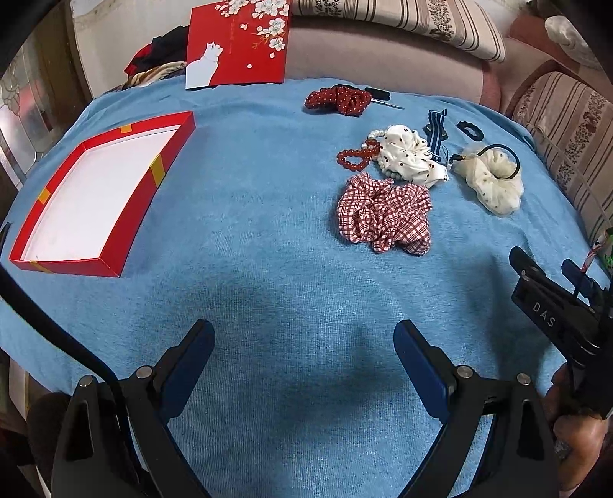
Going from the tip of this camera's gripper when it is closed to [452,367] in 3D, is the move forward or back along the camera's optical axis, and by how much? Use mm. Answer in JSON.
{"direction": "back", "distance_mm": 62}

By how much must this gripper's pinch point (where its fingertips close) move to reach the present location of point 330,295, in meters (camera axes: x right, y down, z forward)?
(0.018, -0.008, 0.029)

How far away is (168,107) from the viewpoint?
1.122ft

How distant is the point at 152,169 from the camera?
0.195 metres

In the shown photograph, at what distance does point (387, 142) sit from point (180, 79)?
22.39 inches

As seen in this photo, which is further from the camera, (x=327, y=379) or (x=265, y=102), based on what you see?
(x=265, y=102)

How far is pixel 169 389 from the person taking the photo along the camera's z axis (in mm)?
63

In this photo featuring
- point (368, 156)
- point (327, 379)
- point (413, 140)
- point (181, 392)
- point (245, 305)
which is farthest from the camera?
point (368, 156)

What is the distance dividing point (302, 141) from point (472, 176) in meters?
0.213

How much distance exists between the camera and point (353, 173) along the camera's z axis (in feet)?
0.774

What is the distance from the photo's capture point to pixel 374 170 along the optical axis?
0.246m

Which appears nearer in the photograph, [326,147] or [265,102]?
[326,147]

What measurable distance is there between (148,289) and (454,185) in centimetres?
33.8

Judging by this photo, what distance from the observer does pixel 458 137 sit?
0.304m

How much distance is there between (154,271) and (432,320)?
0.714ft

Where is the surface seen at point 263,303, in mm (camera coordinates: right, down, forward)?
(-28, 32, 154)

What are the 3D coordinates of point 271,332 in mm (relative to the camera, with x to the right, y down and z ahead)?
(-21, 49, 144)

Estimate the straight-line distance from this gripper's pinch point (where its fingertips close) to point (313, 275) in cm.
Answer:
4.3

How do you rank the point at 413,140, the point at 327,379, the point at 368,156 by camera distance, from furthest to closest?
the point at 368,156
the point at 413,140
the point at 327,379

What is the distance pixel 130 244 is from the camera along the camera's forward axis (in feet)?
0.561

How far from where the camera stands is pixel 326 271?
169mm

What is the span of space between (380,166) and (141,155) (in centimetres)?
31.3

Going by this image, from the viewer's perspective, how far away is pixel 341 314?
0.153m

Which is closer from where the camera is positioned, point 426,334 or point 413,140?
point 426,334

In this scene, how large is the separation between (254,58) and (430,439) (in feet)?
2.061

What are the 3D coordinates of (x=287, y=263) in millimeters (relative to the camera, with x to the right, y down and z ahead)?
(-13, 5, 172)

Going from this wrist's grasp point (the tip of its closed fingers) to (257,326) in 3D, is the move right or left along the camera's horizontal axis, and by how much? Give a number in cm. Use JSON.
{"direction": "left", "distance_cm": 3.0}
